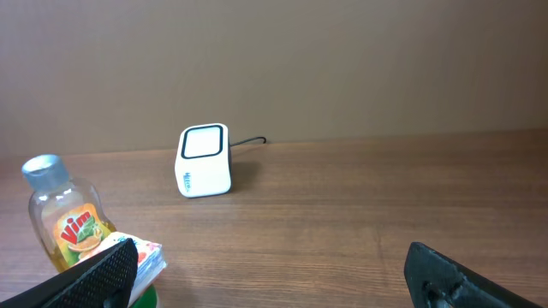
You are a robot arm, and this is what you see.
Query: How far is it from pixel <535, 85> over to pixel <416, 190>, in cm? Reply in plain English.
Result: The real-world distance between pixel <535, 85> and pixel <416, 190> is approximately 34.9 cm.
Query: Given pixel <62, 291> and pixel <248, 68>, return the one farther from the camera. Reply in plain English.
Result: Of pixel <62, 291> and pixel <248, 68>, the one with the larger depth is pixel <248, 68>.
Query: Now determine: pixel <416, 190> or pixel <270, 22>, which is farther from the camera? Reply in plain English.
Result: Checking pixel <416, 190> against pixel <270, 22>, the farther from the camera turns out to be pixel <270, 22>.
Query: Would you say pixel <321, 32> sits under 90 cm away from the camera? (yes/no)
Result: Yes.
